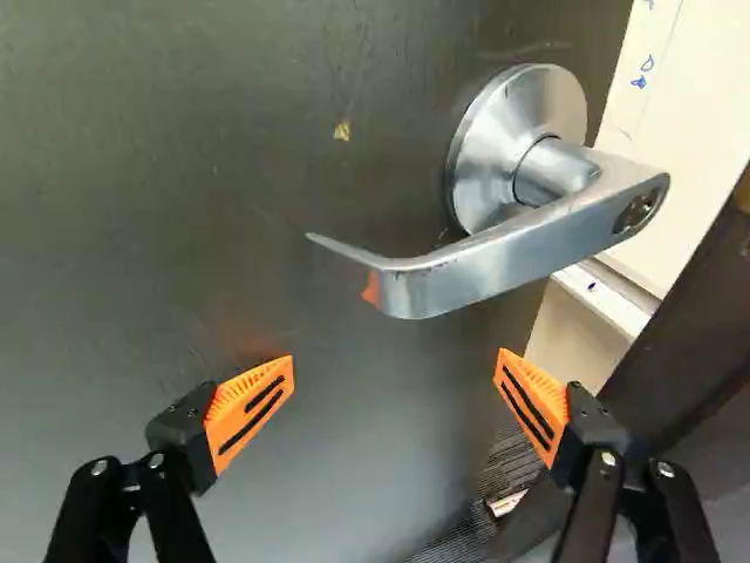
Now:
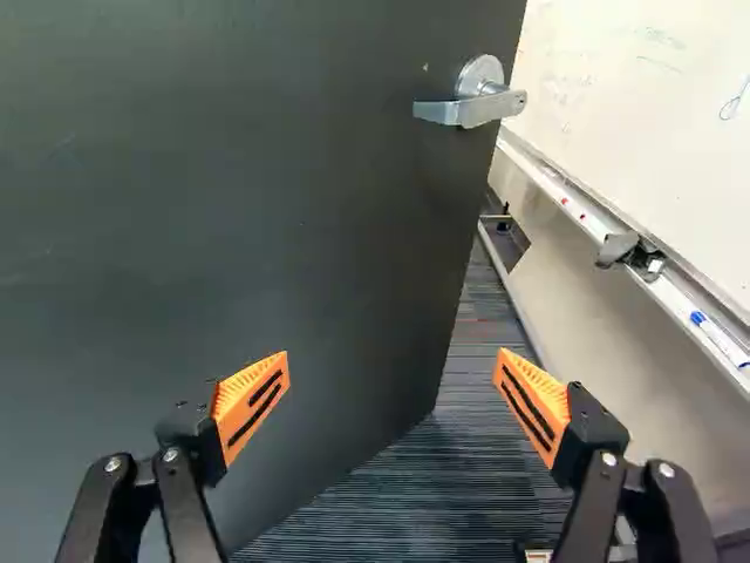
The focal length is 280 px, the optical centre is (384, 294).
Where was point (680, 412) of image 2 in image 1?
[579, 338]
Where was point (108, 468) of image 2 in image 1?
on the gripper
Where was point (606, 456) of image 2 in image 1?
on the gripper
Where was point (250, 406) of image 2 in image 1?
on the gripper
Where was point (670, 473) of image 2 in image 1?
on the gripper
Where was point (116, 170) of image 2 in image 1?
out of view
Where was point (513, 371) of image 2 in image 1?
on the gripper
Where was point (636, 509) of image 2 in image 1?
on the gripper
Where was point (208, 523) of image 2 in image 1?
on the gripper
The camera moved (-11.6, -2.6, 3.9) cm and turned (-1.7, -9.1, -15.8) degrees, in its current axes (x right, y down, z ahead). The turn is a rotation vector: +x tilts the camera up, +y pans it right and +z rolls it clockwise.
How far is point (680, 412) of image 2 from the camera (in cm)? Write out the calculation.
In image 1: (579, 338)
Lens distortion: too large to triangulate
Estimated depth ~ 70.1 cm
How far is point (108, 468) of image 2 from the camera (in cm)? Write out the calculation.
In image 1: it moves with the camera, so can't triangulate
Estimated depth ~ 9.8 cm
